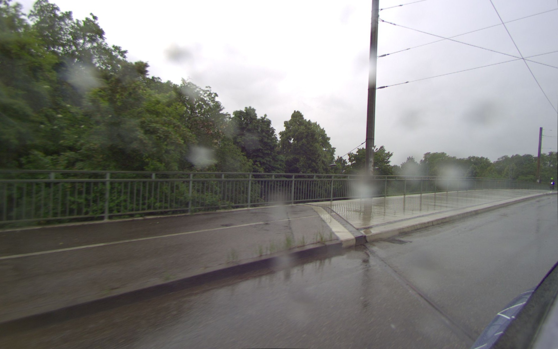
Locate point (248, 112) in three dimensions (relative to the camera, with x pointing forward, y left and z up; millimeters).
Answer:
(37481, 3464, 7260)

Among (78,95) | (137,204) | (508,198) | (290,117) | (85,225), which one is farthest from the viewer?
(290,117)

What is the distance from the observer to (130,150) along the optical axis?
787 centimetres

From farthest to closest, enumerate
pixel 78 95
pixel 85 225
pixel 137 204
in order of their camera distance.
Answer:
pixel 78 95, pixel 137 204, pixel 85 225

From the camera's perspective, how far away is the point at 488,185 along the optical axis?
96.4 ft

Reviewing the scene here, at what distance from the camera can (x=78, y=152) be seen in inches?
304

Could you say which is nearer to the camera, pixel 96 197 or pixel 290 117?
pixel 96 197

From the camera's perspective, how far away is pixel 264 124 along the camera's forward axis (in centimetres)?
3760

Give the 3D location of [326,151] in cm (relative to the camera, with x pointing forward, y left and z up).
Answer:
(5538, -986, 373)

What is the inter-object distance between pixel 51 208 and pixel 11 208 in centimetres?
307

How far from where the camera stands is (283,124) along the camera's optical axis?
46.5m

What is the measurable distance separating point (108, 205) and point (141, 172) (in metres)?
1.39

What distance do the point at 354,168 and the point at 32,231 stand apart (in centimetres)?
4977

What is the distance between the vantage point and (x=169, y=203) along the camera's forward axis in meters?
8.50

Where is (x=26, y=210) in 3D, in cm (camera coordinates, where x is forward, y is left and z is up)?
(616, 532, -82)

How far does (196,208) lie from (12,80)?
21.1ft

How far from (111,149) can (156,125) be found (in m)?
1.50

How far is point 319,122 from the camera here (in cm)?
6740

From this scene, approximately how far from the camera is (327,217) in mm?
8492

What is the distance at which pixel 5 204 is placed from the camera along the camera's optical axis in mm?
7801

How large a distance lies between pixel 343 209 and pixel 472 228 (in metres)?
3.75

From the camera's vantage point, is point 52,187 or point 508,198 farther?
point 508,198

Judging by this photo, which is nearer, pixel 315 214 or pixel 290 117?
pixel 315 214
